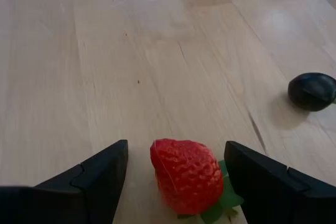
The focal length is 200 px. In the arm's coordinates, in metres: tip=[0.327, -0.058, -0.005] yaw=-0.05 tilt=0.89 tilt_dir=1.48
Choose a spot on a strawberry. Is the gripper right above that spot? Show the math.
Strawberry: pixel (185, 174)
Going straight down, the gripper lands at: (177, 149)
Error right in the image: about 0.000 m
Error up in the image: about -0.019 m
Image right, in the arm's axes = (cos(yaw), sin(yaw)) = (cos(-0.05), sin(-0.05)) = (0.999, -0.050)
Image up, in the arm's axes = (-sin(yaw), cos(yaw)) = (0.050, 0.999)
Move = error right * image right + error up * image up = 0.000 * (0.999, -0.050) + (-0.019) * (0.050, 0.999) = (-0.001, -0.019) m
New position = tip + move = (0.327, -0.058) + (-0.001, -0.019) = (0.326, -0.077) m
Distance to move = sqrt((-0.001)^2 + (-0.019)^2) = 0.019 m
Lined up (within 0.02 m)? 0.019 < 0.02, so yes
